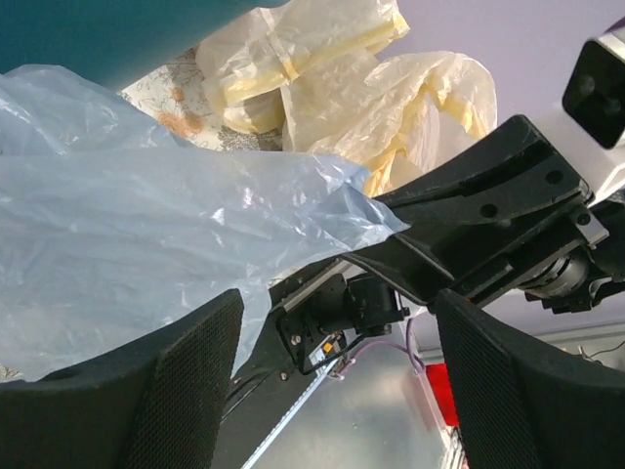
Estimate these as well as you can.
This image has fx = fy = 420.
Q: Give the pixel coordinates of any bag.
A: (106, 234)
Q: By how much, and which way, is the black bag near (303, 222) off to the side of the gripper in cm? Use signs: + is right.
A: not found
